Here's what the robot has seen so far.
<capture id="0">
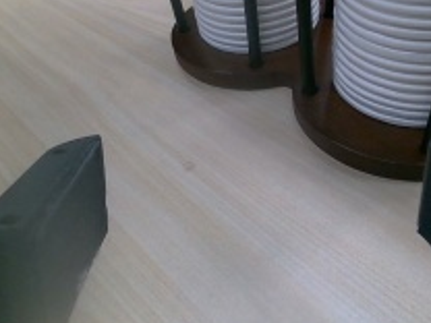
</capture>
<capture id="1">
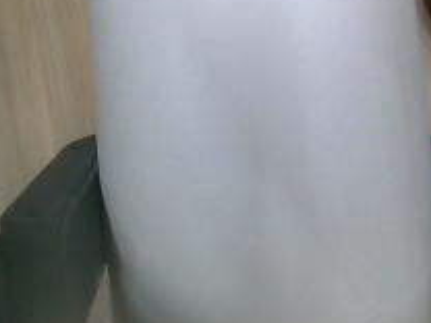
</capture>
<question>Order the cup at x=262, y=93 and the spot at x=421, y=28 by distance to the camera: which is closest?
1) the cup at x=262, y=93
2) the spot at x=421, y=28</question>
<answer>1)</answer>
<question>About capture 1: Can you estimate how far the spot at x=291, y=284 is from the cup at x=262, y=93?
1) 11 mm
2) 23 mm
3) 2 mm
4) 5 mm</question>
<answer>2)</answer>
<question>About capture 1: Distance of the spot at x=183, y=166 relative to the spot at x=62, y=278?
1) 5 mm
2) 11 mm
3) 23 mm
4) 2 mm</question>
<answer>3)</answer>
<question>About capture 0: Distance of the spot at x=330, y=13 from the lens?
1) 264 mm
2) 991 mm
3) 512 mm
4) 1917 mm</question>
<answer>1)</answer>
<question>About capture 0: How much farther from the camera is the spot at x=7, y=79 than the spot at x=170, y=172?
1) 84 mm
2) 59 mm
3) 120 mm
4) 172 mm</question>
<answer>1)</answer>
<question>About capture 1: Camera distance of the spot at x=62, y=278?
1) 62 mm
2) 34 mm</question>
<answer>1)</answer>
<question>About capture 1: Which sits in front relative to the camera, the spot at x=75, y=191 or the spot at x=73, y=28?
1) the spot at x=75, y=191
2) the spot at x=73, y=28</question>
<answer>1)</answer>
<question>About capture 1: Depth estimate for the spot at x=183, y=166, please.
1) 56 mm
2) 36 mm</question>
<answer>1)</answer>
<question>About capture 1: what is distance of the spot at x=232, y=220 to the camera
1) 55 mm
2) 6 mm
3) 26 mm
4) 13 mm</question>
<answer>1)</answer>
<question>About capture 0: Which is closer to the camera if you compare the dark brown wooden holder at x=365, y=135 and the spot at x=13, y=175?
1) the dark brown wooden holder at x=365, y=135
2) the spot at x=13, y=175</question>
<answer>1)</answer>
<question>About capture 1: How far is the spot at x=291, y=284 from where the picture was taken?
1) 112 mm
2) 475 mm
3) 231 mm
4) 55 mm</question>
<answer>4)</answer>
